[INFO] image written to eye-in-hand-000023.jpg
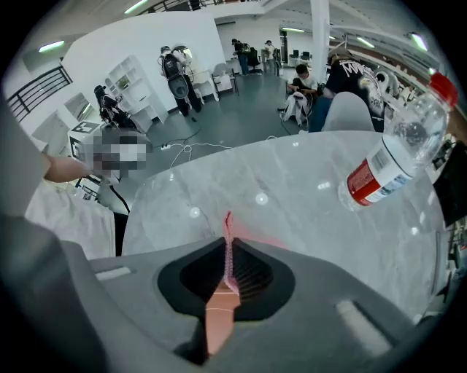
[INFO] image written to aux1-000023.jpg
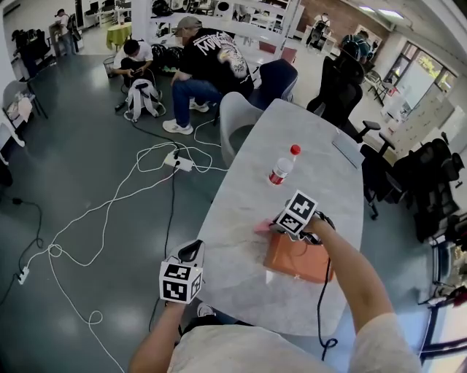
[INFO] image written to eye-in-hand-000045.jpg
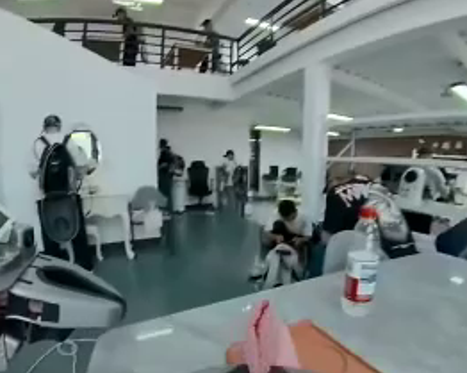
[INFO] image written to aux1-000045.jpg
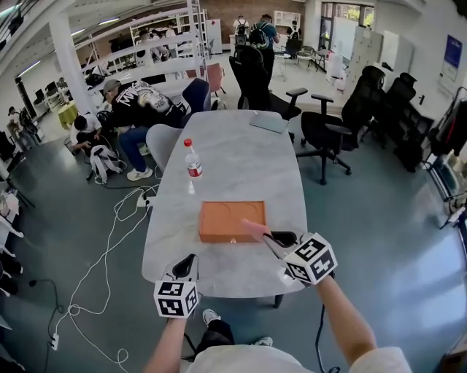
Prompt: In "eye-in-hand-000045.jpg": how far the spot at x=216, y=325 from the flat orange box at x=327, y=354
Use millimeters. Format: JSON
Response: {"value_mm": 252}

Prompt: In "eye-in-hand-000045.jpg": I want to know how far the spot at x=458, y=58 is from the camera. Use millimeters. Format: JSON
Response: {"value_mm": 2407}

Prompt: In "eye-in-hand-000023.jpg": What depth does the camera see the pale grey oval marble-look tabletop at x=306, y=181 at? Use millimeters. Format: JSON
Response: {"value_mm": 186}

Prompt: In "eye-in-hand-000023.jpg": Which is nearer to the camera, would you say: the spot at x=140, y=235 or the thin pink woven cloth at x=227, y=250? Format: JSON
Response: {"value": "thin pink woven cloth at x=227, y=250"}

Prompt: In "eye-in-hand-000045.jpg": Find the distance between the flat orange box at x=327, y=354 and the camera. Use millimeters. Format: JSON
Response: {"value_mm": 287}

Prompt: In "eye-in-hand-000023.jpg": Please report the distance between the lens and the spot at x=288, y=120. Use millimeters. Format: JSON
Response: {"value_mm": 1408}

